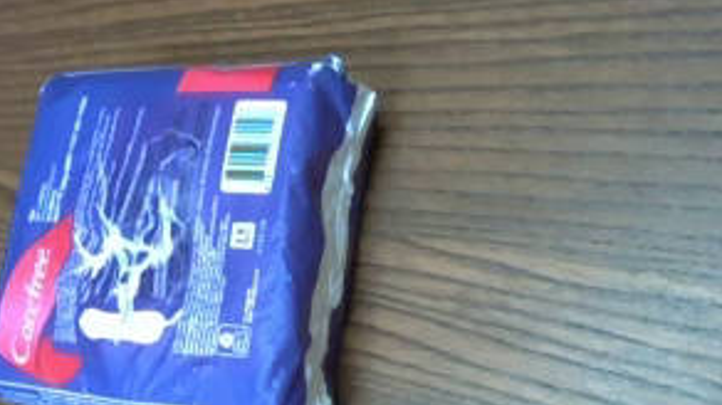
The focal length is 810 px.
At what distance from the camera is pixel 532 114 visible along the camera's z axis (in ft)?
0.981

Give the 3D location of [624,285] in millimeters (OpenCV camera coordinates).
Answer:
(90, 28, 268)

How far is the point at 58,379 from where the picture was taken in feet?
0.893

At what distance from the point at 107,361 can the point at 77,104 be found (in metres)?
0.100

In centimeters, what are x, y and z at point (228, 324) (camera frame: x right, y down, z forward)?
(-4.1, 3.9, 25.4)

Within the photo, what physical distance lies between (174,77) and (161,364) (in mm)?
102

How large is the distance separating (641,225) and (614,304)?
0.029 meters

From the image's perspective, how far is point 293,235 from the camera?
256 mm

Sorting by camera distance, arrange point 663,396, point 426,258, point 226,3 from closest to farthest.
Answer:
point 663,396, point 426,258, point 226,3

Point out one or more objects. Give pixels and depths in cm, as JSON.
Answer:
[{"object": "packet", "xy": [176, 243], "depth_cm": 26.7}]

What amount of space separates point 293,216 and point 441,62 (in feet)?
0.330

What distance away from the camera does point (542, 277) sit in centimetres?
27.9

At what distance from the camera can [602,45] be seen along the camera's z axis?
298 mm

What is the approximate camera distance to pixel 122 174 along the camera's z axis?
0.286 m

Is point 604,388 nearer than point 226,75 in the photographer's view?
Yes

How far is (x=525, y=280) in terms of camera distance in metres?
0.282

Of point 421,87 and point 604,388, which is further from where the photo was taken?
point 421,87

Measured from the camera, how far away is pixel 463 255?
0.292 meters
